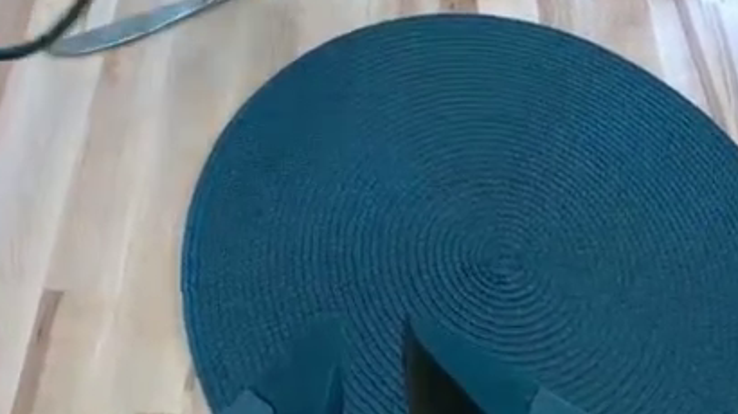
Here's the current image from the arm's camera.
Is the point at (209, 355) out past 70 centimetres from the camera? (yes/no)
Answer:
No.
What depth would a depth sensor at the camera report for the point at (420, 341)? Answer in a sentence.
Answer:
The camera is 9.3 centimetres from the point at (420, 341).
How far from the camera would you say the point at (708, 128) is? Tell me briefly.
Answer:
Looks like 42.2 centimetres.
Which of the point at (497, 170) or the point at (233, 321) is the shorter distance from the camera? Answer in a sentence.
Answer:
The point at (233, 321) is in front.
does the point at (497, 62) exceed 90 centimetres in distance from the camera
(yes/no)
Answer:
No.
